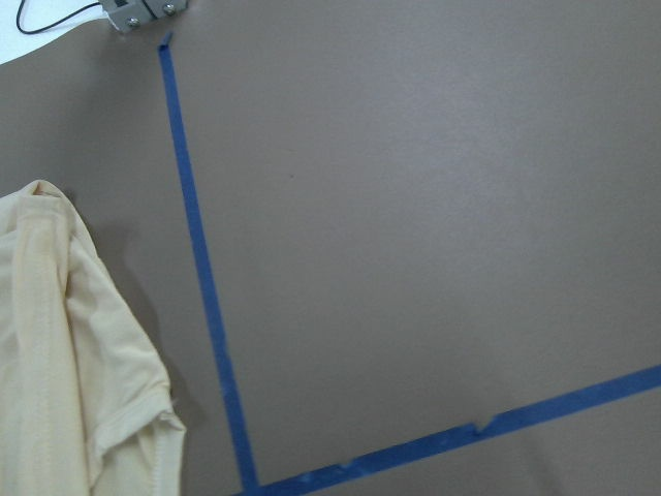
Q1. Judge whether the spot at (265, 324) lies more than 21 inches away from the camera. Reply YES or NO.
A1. NO

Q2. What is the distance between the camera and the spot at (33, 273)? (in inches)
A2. ~13.2 inches

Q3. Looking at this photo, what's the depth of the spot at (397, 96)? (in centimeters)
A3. ~33.5 centimeters

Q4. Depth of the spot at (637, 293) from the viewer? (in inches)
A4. ~10.2 inches

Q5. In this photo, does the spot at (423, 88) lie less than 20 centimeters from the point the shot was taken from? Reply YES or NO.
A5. NO

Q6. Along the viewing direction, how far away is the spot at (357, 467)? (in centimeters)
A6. ~25.7 centimeters

